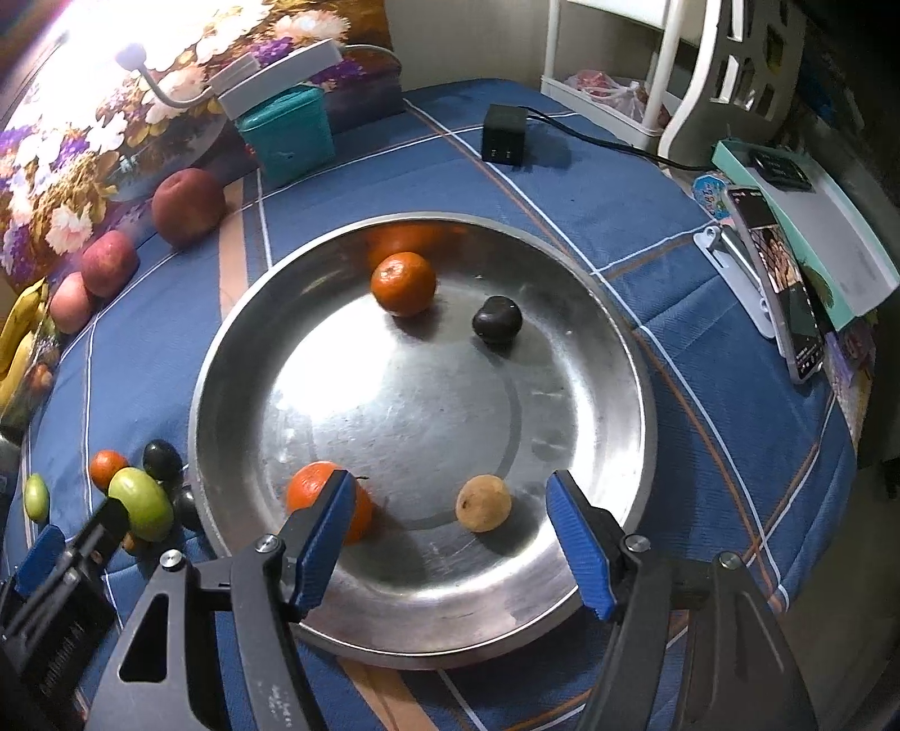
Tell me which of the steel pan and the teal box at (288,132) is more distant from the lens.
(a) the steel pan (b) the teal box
(b)
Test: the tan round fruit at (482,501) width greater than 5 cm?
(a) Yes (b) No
(b)
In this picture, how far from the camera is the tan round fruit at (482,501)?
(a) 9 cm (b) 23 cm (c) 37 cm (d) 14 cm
(d)
